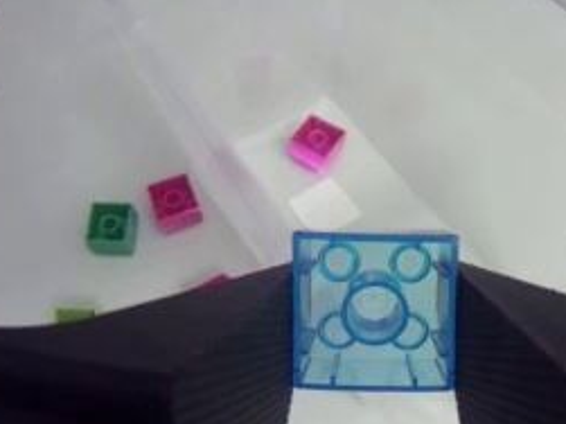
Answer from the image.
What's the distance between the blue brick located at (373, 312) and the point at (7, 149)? roughly 40.6 centimetres
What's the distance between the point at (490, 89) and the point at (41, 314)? roughly 33.1 centimetres
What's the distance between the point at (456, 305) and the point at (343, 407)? roughly 23.8 centimetres
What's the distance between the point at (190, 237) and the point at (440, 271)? roughly 28.6 centimetres
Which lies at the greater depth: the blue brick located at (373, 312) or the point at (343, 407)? I'd go with the point at (343, 407).
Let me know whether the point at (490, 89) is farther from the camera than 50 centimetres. No
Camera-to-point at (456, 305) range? 9.1 centimetres.
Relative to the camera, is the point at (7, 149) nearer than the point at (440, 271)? No
